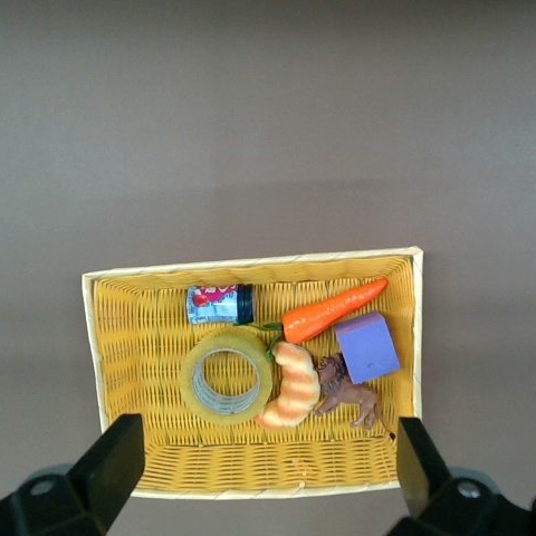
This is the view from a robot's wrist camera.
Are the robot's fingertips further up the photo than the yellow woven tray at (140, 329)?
No.
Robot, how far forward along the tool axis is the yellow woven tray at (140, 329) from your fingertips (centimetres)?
39.5 cm forward.
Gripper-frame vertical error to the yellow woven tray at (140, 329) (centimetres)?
In the gripper frame, the vertical correction needed to align with the yellow woven tray at (140, 329) is 6.5 cm down.
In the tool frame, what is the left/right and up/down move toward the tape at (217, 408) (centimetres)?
The in-plane displacement from the gripper axis to the tape at (217, 408) amounts to 9.2 cm to the left and 15.4 cm down.
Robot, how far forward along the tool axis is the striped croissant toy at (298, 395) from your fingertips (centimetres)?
35.9 cm forward.
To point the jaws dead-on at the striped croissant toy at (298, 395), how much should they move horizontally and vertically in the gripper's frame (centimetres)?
Move 0.9 cm to the right and 13.9 cm down.
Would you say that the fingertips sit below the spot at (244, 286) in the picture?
Yes.
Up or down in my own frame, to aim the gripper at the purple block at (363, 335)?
For pointing at the purple block at (363, 335), the required vertical shift in the gripper frame is down.
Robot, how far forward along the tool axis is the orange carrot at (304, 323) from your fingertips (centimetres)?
35.9 cm forward.
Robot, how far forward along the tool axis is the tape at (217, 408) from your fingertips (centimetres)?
35.5 cm forward.
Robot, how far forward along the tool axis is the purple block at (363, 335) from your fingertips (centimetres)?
33.4 cm forward.
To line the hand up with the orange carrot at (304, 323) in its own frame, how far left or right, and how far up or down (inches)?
In the gripper's own frame, pointing the fingers straight at the orange carrot at (304, 323) calls for a shift of 0.6 in to the right and 1.9 in down.
